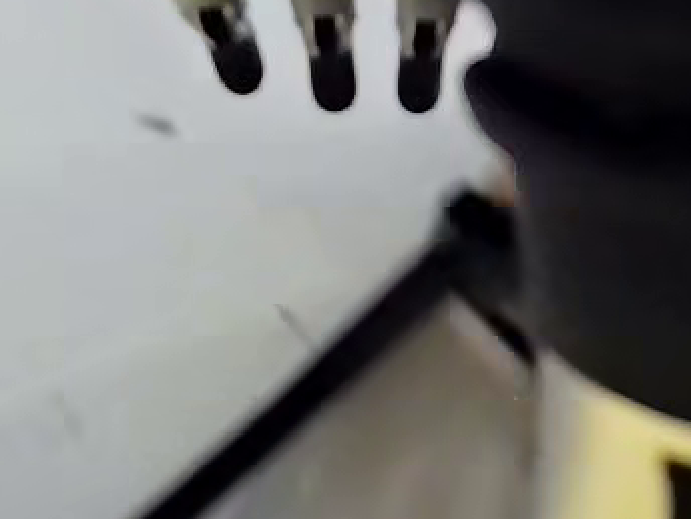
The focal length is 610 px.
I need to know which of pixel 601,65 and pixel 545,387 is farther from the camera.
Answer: Pixel 545,387.
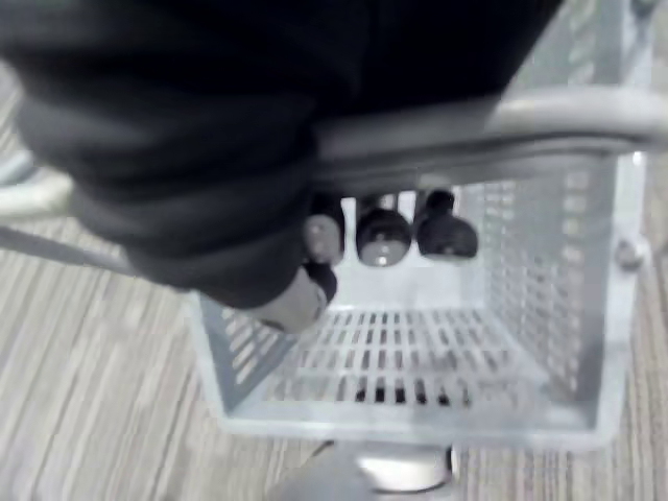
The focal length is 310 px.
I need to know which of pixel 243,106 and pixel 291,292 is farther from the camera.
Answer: Pixel 291,292.
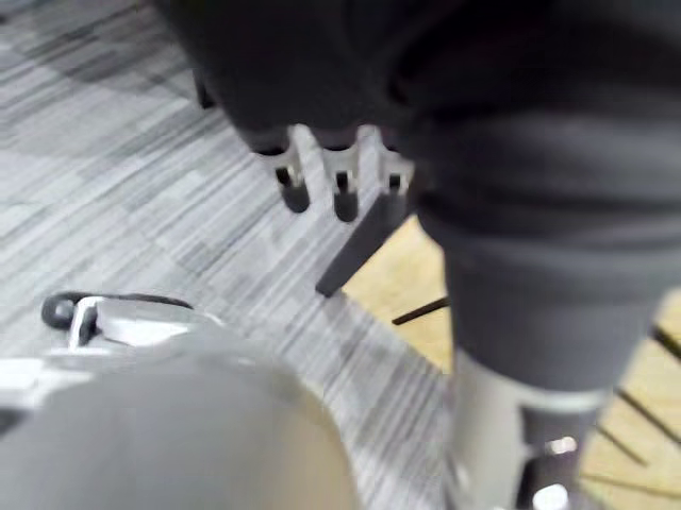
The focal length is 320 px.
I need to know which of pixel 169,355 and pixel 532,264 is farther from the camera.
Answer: Pixel 169,355.
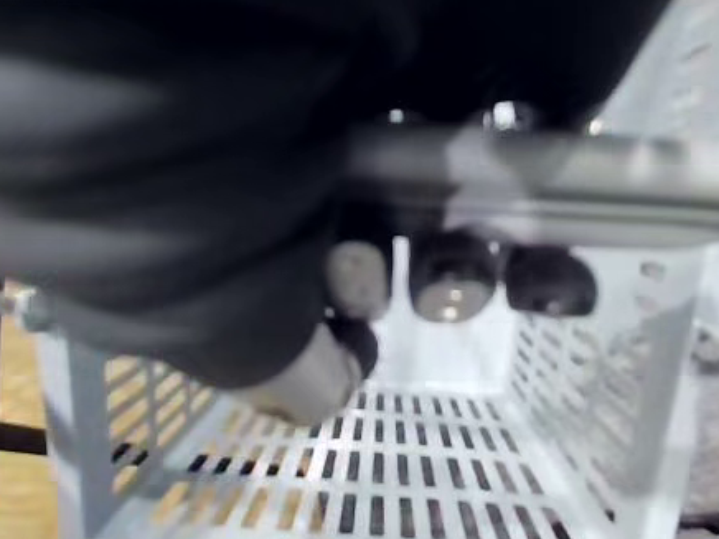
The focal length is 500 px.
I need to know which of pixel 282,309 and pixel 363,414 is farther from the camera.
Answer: Pixel 363,414.
